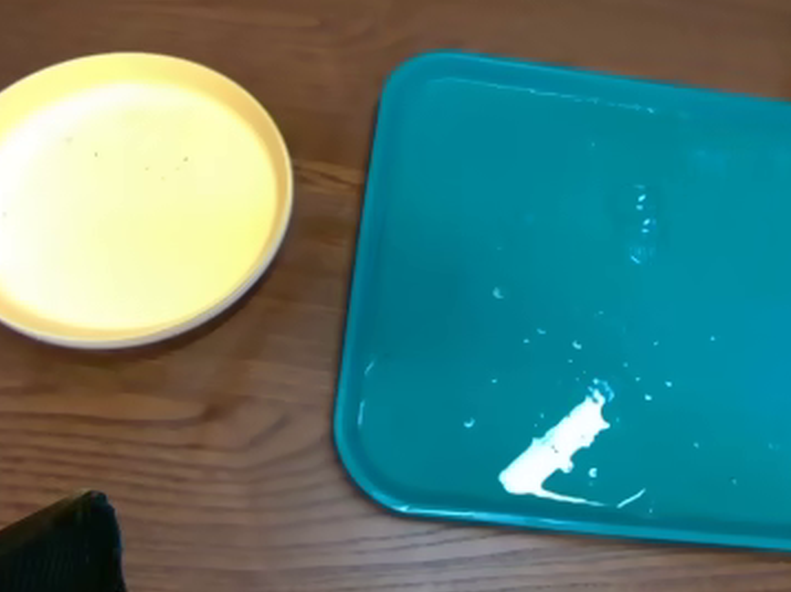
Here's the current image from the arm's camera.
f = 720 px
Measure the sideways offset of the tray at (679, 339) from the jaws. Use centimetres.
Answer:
right: 12.9
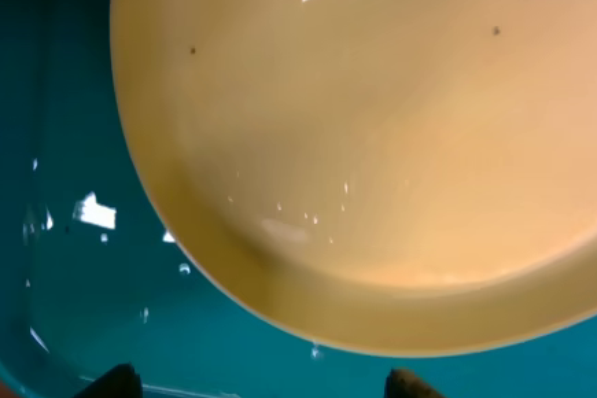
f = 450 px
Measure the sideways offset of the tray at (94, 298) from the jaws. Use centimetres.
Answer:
left: 6.2
